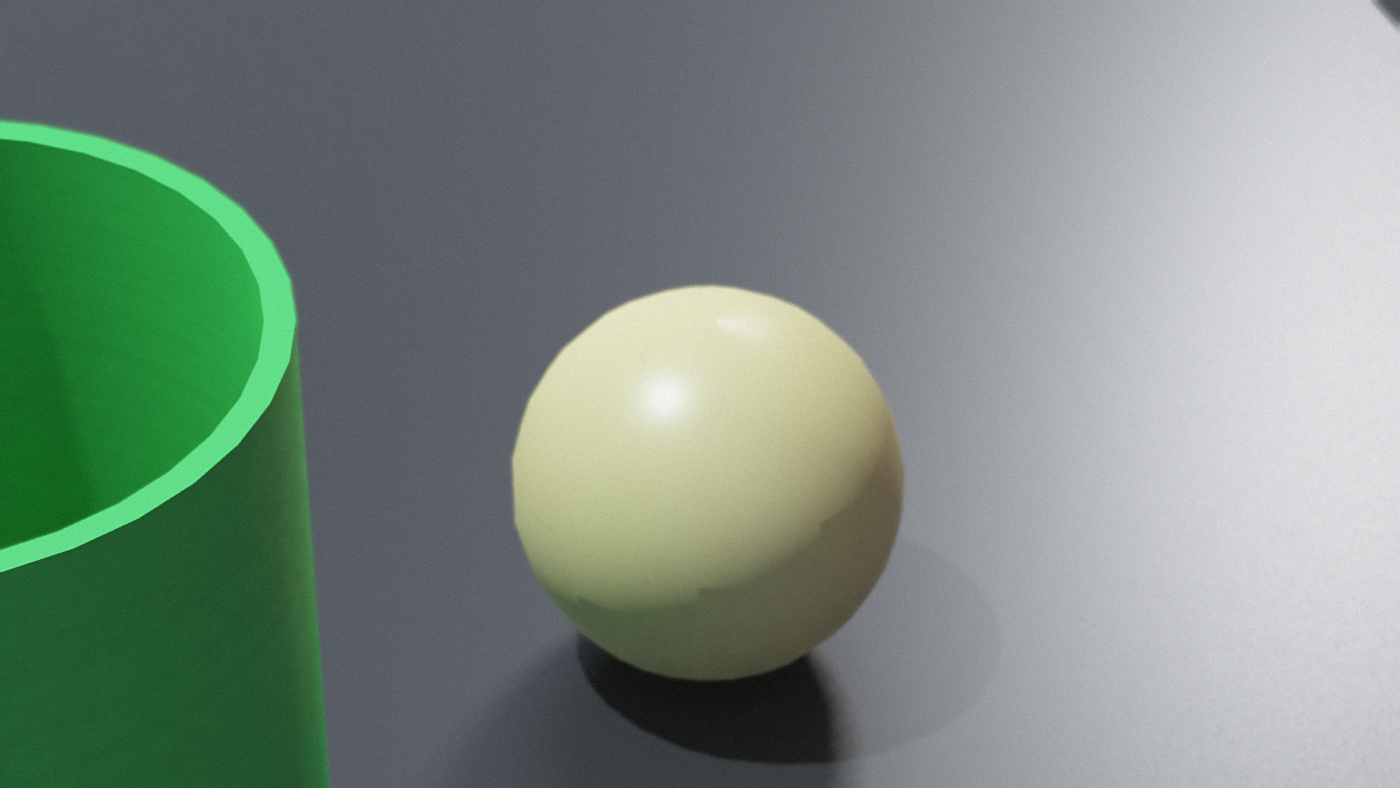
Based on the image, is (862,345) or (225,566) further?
(862,345)

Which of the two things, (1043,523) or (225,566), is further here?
(1043,523)

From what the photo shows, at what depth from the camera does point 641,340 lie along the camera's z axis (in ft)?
1.660

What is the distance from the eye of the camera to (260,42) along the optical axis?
0.648 meters

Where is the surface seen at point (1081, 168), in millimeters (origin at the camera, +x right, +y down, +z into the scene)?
(54, -32, 619)

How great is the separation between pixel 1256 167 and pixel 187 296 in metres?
0.215

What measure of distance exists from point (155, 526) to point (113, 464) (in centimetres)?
7.3

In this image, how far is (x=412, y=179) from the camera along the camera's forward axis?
2.026ft

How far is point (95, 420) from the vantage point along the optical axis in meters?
0.469

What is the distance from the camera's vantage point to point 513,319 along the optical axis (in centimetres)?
58.9

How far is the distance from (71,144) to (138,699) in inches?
2.71

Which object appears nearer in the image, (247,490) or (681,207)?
(247,490)

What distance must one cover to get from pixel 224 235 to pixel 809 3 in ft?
0.761

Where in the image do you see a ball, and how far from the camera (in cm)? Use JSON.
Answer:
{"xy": [708, 483], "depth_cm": 49.7}

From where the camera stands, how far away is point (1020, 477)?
0.559 meters

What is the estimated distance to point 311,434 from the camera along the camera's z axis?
0.568m

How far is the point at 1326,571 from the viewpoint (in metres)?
0.543

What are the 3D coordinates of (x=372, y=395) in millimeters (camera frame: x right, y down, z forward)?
(-43, 0, 575)
